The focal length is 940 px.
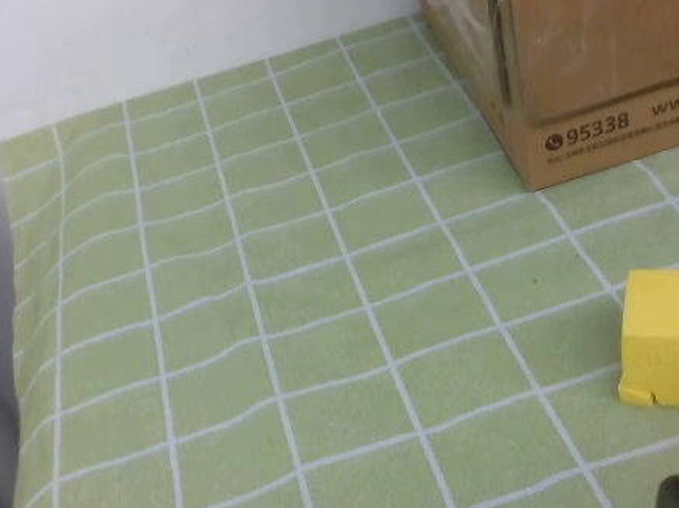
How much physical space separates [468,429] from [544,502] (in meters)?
0.046

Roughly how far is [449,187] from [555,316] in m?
0.118

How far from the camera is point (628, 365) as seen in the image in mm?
349

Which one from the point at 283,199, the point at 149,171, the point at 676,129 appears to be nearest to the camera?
the point at 676,129

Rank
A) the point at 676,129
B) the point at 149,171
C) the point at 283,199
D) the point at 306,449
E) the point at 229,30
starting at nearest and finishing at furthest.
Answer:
the point at 306,449, the point at 676,129, the point at 283,199, the point at 149,171, the point at 229,30

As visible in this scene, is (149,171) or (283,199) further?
(149,171)

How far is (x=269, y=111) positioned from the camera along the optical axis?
61.2 cm

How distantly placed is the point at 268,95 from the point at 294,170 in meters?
0.097

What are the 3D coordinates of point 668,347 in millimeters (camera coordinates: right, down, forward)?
(119, 34, 336)

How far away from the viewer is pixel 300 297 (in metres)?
0.457

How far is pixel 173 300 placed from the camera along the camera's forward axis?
1.570ft

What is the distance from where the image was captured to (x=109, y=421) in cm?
42.1

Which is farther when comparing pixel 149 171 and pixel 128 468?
pixel 149 171

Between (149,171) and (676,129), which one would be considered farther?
(149,171)

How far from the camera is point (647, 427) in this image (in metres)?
0.350

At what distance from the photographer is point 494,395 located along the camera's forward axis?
37.9 cm

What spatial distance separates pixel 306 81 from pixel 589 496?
1.234ft

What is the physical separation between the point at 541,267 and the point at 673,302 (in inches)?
3.64

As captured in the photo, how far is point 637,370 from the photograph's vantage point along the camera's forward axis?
13.72 inches

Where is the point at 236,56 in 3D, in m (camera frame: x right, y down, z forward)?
(-0.071, -0.137, 0.665)

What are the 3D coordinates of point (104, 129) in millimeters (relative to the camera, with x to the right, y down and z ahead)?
(-158, -83, 643)

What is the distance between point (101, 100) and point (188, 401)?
31.7 centimetres

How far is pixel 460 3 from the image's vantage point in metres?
0.469
